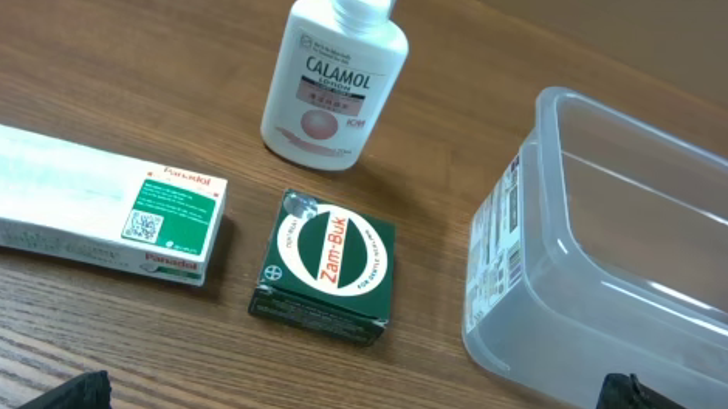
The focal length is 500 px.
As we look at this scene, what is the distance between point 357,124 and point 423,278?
0.309 feet

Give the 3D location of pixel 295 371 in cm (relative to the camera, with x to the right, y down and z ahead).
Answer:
(-3.1, 7.5, 22.4)

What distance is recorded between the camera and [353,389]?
227 mm

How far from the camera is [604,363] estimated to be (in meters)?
0.223

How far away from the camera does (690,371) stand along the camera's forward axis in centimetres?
20.9

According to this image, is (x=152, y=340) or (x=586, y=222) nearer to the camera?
(x=152, y=340)

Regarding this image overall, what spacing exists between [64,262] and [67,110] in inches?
3.98

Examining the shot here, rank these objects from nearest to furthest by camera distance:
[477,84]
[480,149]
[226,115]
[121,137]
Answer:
[121,137] < [226,115] < [480,149] < [477,84]

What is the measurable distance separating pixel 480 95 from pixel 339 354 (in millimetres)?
286

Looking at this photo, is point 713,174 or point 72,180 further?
point 713,174

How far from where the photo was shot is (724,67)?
589mm

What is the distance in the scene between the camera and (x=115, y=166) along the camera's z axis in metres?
0.228

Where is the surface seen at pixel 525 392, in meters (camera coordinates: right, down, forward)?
(0.084, 0.097, 0.257)

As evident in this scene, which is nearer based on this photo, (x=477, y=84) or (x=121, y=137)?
(x=121, y=137)

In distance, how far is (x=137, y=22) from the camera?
34.7cm

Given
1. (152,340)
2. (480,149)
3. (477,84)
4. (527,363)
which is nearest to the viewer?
(152,340)

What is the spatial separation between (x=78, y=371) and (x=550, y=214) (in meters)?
0.195

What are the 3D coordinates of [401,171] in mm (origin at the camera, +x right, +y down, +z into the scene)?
(25, -22, 338)

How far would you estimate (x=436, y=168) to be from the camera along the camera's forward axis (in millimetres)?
353

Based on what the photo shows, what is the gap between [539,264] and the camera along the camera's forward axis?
190 millimetres

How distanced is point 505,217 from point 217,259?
0.473 ft

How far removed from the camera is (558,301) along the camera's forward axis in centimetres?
19.8

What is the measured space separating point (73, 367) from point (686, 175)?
0.320 m
